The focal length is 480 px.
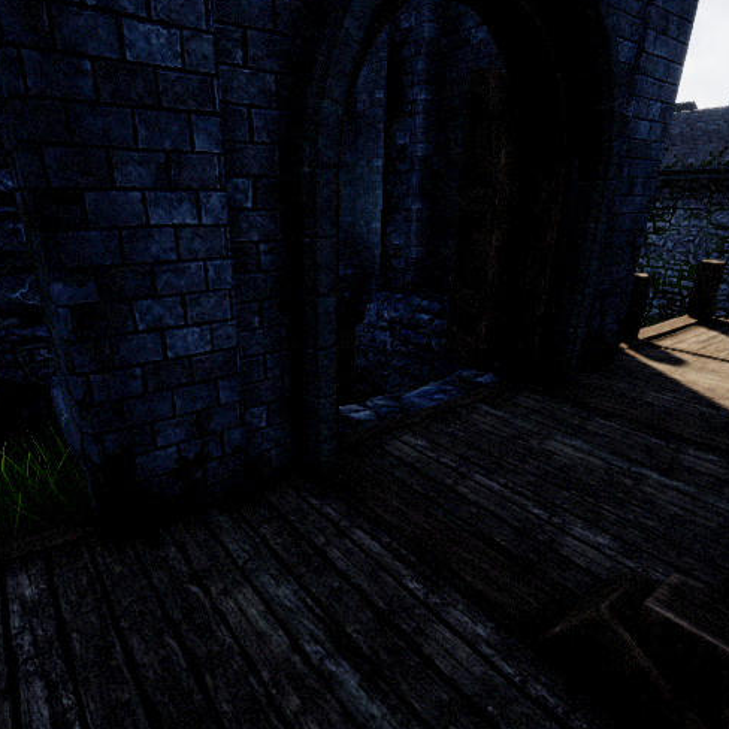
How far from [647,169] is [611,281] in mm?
1255

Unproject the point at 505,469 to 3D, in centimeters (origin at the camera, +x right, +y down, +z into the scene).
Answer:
(113, 86, 387)

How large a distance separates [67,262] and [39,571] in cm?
178

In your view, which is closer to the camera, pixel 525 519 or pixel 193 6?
pixel 193 6

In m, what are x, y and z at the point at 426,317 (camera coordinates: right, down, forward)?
(0.95, -0.71, 7.65)

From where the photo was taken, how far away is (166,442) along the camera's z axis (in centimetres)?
292

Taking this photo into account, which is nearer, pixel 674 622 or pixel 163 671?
pixel 674 622

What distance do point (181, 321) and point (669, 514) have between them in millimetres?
3490

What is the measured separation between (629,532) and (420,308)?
5.15 metres

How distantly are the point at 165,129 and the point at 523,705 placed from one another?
322 cm

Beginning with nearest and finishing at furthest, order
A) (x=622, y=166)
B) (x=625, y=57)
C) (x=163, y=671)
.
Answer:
(x=163, y=671) → (x=625, y=57) → (x=622, y=166)

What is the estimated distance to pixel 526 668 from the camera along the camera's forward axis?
2.17m

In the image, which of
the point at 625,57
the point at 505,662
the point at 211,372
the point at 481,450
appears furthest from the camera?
the point at 625,57

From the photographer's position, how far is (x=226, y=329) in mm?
2988

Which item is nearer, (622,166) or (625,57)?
(625,57)

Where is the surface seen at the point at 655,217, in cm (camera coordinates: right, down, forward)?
(1518, -761, 2660)

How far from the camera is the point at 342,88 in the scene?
9.34ft

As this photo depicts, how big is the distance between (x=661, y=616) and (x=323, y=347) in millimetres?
2260

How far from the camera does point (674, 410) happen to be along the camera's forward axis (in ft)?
16.8

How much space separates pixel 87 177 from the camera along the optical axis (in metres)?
2.33

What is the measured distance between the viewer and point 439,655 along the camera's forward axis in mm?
2214

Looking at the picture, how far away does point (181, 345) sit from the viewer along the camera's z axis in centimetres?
283

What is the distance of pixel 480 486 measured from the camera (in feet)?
11.9
